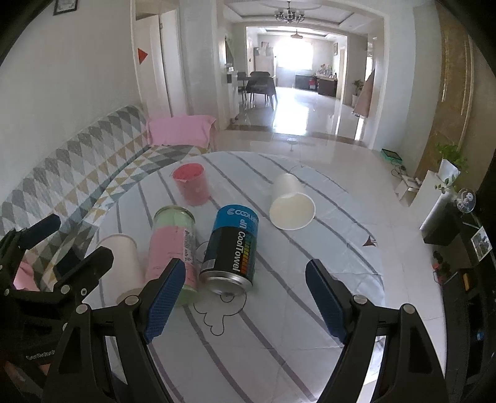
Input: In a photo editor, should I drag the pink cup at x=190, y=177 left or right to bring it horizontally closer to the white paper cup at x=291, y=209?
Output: Right
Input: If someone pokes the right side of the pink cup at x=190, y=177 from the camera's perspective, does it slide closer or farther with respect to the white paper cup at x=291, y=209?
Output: Farther
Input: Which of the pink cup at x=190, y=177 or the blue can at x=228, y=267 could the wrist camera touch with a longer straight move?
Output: The pink cup
